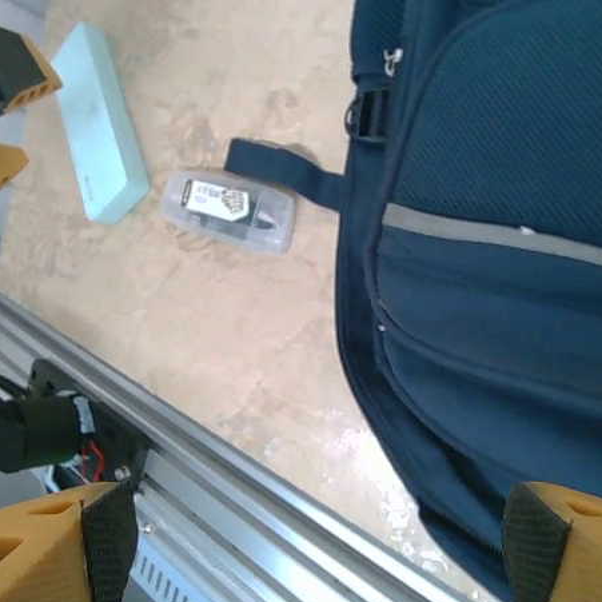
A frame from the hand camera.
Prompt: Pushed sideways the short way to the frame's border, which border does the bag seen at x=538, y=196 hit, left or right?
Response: right

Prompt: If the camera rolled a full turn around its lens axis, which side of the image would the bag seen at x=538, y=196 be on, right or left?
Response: right

